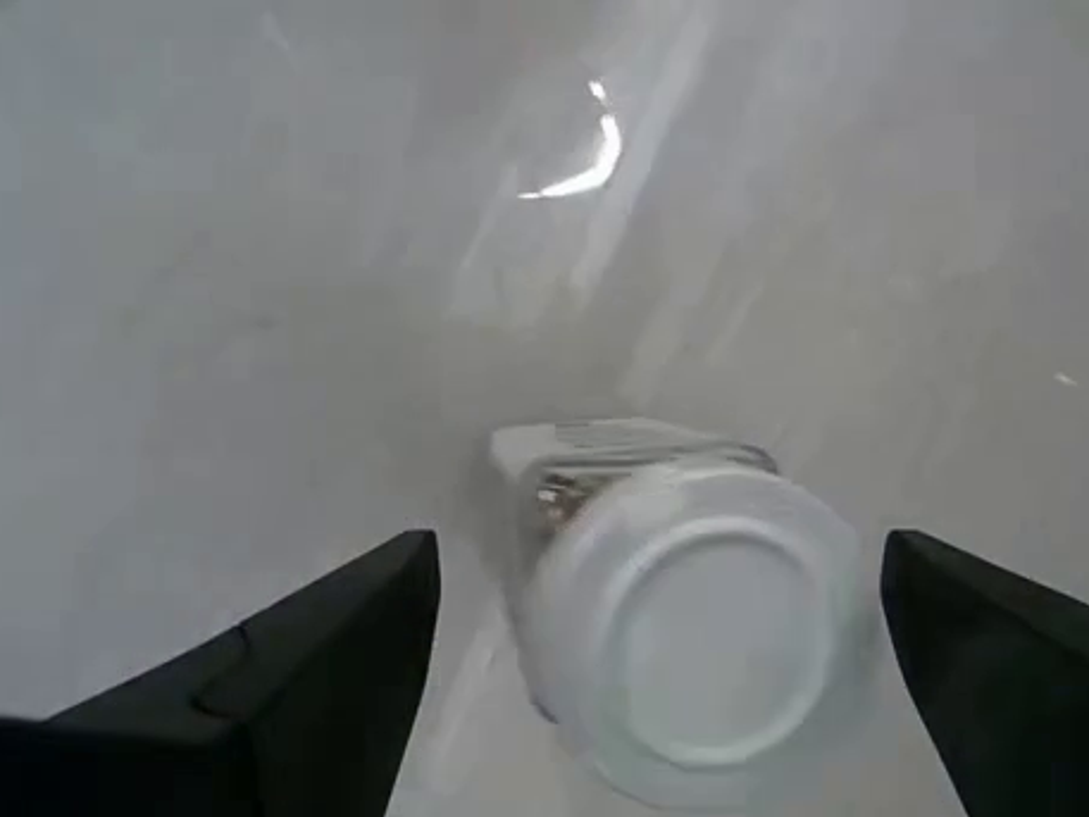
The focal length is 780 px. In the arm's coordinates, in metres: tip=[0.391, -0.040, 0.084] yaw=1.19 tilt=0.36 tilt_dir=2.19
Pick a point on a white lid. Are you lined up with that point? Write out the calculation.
White lid: at (701, 625)
Going straight down, the gripper lands at: (669, 570)
Gap right in the image ≈ 0.000 m
Gap up in the image ≈ -0.004 m
Image right, in the arm's axes = (cos(yaw), sin(yaw)) = (cos(1.19), sin(1.19)) = (0.372, 0.928)
Image up, in the arm's axes = (-sin(yaw), cos(yaw)) = (-0.928, 0.372)
Move = gap right × image right + gap up × image up = 0.000 × (0.372, 0.928) + (-0.004) × (-0.928, 0.372) = (0.004, -0.001) m
Target = tip + move = (0.391, -0.040) + (0.004, -0.001) = (0.395, -0.041) m
Length of the move = √(0.004² + (-0.001)²) = 0.004 m
Lined up (within 0.02 m)? 0.004 < 0.02, so yes
